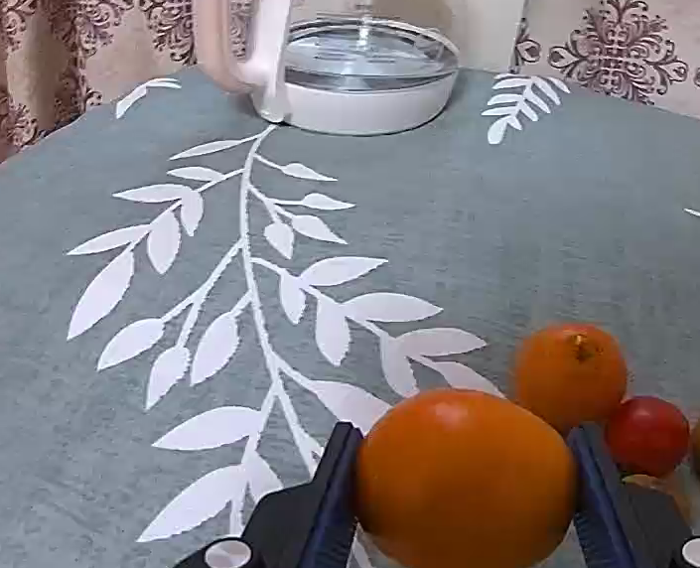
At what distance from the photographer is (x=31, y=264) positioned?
24.8 cm

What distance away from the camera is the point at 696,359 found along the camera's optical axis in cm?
22.4

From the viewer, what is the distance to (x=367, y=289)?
253 millimetres

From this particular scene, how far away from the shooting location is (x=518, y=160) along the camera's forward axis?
35.8cm

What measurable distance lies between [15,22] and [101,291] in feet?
1.71

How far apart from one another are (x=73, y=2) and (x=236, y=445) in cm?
63.9

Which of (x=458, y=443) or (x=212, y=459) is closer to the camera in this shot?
(x=458, y=443)

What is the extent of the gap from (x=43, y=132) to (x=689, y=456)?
2.364 ft

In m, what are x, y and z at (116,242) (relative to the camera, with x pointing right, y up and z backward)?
(-0.107, 0.018, -0.265)

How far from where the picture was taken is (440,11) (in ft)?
1.26

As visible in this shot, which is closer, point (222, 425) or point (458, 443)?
point (458, 443)

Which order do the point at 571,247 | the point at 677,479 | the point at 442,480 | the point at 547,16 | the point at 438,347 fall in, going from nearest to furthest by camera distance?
the point at 442,480, the point at 677,479, the point at 438,347, the point at 571,247, the point at 547,16

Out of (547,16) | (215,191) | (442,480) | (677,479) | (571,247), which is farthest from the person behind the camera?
(547,16)

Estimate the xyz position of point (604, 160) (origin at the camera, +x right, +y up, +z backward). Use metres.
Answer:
(0.162, 0.081, -0.366)

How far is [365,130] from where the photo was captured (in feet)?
1.25

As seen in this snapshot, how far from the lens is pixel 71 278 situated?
0.24 m

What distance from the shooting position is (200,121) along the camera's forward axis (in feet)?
1.23

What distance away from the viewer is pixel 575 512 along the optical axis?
0.10m

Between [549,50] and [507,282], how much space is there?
0.32m

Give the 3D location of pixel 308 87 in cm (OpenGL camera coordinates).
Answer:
(-2.9, 12.2, -37.0)

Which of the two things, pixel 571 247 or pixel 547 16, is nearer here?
pixel 571 247

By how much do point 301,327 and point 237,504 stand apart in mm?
81

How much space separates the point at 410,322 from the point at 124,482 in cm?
12.3
